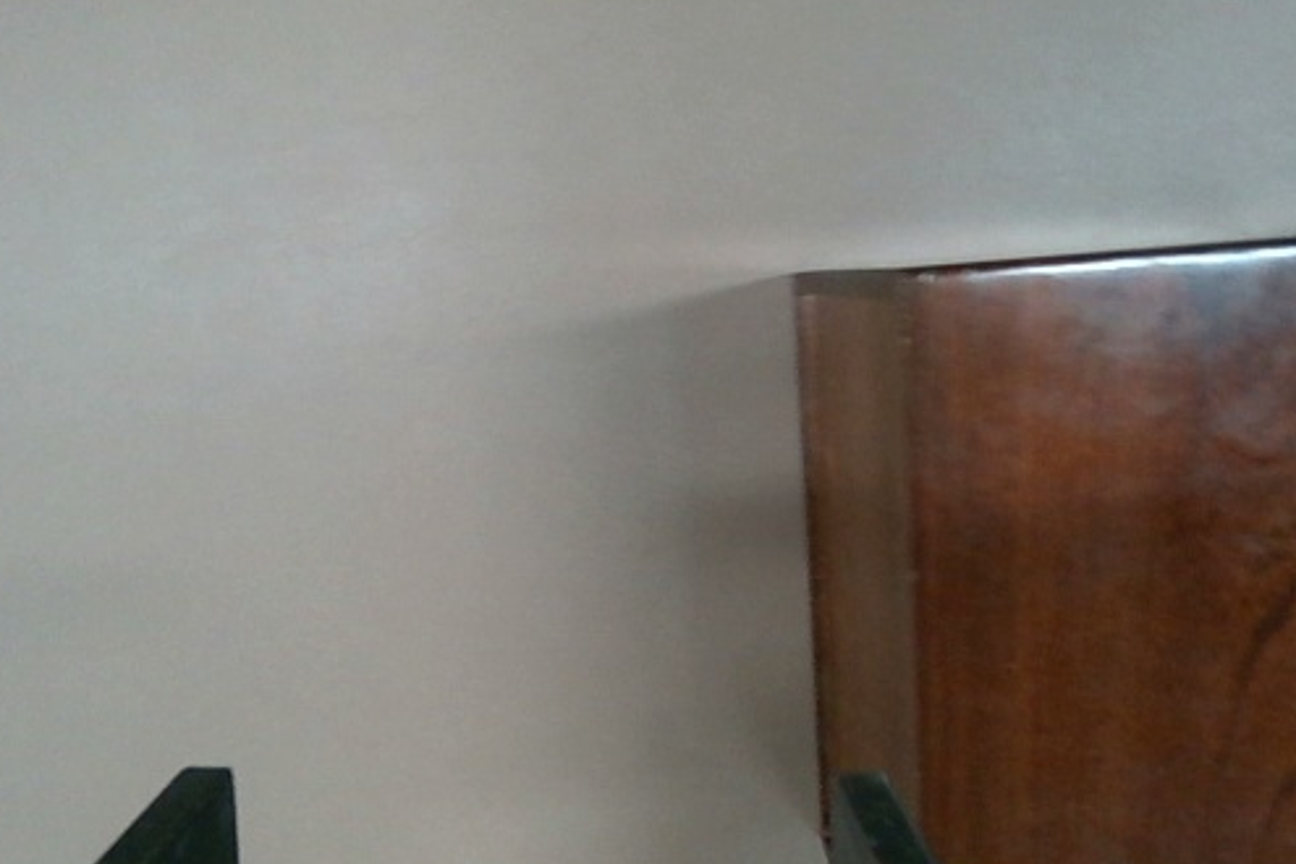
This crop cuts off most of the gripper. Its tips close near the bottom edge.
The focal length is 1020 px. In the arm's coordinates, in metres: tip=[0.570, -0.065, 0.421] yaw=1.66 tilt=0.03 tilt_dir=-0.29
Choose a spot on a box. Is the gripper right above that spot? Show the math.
Box: pixel (1140, 619)
Where the gripper would land: (590, 462)
Gap right in the picture ≈ 0.212 m
Gap up in the picture ≈ -0.034 m
Picture right, in the arm's axes = (cos(yaw), sin(yaw)) = (cos(1.66), sin(1.66)) = (-0.089, 0.996)
Picture up, in the arm's axes = (-sin(yaw), cos(yaw)) = (-0.996, -0.089)
Move = gap right × picture right + gap up × picture up = 0.212 × (-0.089, 0.996) + (-0.034) × (-0.996, -0.089) = (0.015, 0.214) m
Target = tip + move = (0.570, -0.065) + (0.015, 0.214) = (0.585, 0.149) m
Distance to move = √(0.015² + 0.214²) = 0.215 m
Lined up (within 0.02 m)? 0.215 ≥ 0.02, so no
